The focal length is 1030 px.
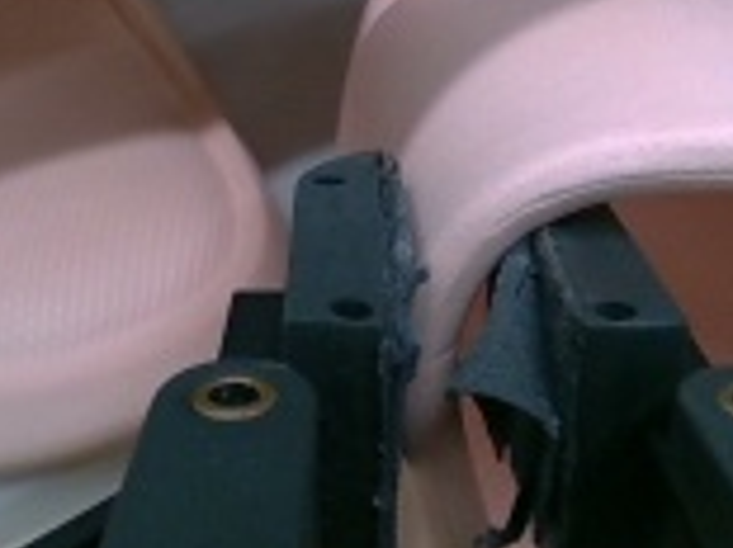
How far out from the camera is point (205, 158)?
0.194 metres

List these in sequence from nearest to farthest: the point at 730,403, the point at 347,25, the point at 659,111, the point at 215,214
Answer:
the point at 730,403
the point at 659,111
the point at 215,214
the point at 347,25

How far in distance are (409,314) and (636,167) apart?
0.081 feet

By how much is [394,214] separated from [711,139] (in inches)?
1.20

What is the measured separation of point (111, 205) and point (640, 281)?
0.119 metres

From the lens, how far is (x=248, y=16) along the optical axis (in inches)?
11.04

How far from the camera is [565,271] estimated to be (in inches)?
3.38

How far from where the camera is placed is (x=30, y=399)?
0.165 m

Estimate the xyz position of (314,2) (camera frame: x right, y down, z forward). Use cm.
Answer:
(-1.5, -7.7, 28.6)

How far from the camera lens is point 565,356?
8.2 cm

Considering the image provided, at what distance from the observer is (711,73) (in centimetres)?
10.3

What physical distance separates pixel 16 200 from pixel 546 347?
12.4 centimetres

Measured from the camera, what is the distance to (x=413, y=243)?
9.8 cm

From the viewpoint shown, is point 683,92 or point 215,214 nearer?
point 683,92

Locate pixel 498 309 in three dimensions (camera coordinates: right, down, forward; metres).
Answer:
(0.012, 0.003, 0.092)

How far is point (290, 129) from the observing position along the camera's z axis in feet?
0.807

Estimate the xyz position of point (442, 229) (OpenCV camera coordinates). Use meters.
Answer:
(0.007, -0.004, 0.095)

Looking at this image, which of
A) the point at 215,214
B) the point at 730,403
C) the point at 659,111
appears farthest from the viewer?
the point at 215,214

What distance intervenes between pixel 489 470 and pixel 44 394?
3.82 inches

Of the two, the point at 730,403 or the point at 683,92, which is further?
the point at 683,92

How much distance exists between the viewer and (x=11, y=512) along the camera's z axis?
176 millimetres

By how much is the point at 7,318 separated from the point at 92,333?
0.014 metres
